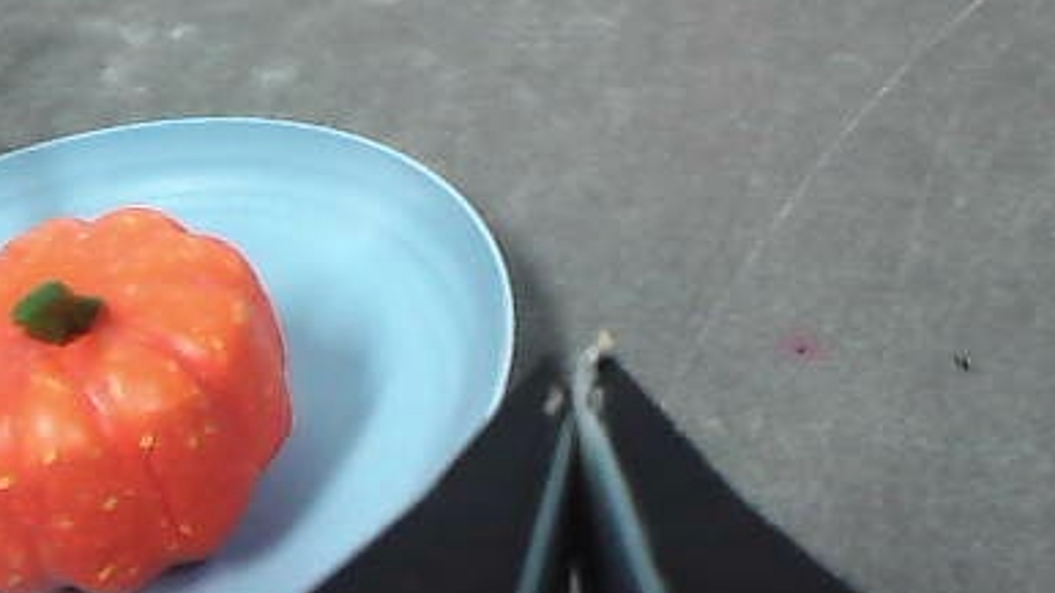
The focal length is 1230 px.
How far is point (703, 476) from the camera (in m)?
0.100
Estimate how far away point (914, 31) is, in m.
0.412
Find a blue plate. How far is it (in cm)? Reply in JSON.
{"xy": [403, 291], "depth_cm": 31.9}
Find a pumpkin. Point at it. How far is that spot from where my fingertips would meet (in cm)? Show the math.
Where the fingertips would meet: pixel (575, 386), depth ≈ 13.4 cm
Pumpkin: pixel (80, 397), depth ≈ 22.7 cm
Ahead = object depth - fingertip depth = 22.7 - 13.4 = 9.3 cm
Right of the fingertips ≈ -9.1 cm
Down from the fingertips ≈ 2.0 cm
Straight-line distance = √(ahead² + right² + down²) = √(9.3² + (-9.1)² + 2.0²) = 13.2 cm
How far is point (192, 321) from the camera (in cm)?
24.2
